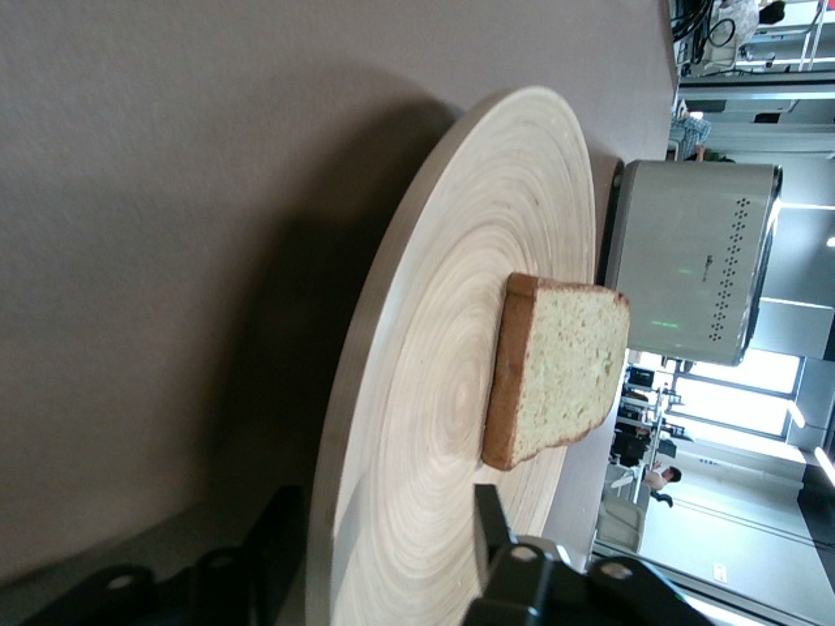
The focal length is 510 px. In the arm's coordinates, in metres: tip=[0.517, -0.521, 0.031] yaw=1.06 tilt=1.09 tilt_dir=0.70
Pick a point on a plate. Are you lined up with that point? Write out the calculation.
Plate: at (431, 327)
Where the gripper would land, going straight down: (356, 496)
Error right in the picture ≈ 0.070 m
Error up in the picture ≈ 0.032 m
Picture right, in the arm's axes = (cos(yaw), sin(yaw)) = (cos(1.06), sin(1.06)) = (0.489, 0.872)
Picture up, in the arm's axes = (-sin(yaw), cos(yaw)) = (-0.872, 0.489)
Move = error right × picture right + error up × picture up = 0.070 × (0.489, 0.872) + 0.032 × (-0.872, 0.489) = (0.006, 0.077) m
New position = tip + move = (0.517, -0.521) + (0.006, 0.077) = (0.523, -0.444) m
Distance to move = √(0.006² + 0.077²) = 0.077 m
Lined up (within 0.02 m)? 0.077 ≥ 0.02, so no
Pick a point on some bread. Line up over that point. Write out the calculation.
Bread: at (555, 365)
Where the gripper would land, going straight down: (356, 496)
Error right in the picture ≈ 0.175 m
Error up in the picture ≈ -0.029 m, after correcting for the viewing angle (in raw pixels, the point is above the landing spot)
Picture right, in the arm's axes = (cos(yaw), sin(yaw)) = (cos(1.06), sin(1.06)) = (0.489, 0.872)
Picture up, in the arm's axes = (-sin(yaw), cos(yaw)) = (-0.872, 0.489)
Move = error right × picture right + error up × picture up = 0.175 × (0.489, 0.872) + (-0.029) × (-0.872, 0.489) = (0.111, 0.138) m
New position = tip + move = (0.517, -0.521) + (0.111, 0.138) = (0.628, -0.383) m
Distance to move = √(0.111² + 0.138²) = 0.177 m
Lined up before moving (within 0.02 m)? 0.177 ≥ 0.02, so no
